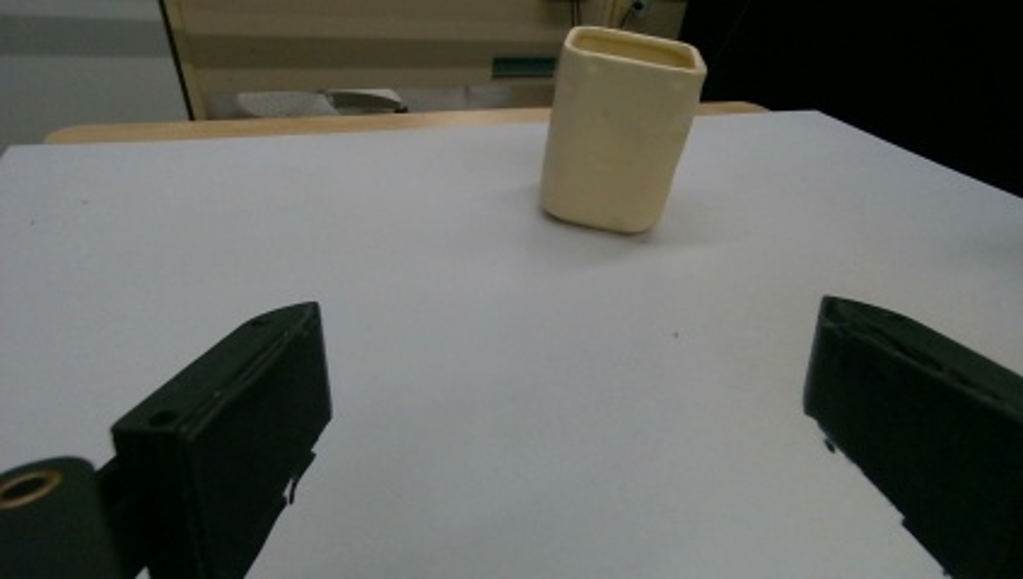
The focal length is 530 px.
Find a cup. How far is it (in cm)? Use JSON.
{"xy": [630, 75], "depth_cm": 28.7}
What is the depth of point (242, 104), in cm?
171.5
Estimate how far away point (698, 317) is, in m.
0.29
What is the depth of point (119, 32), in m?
1.11
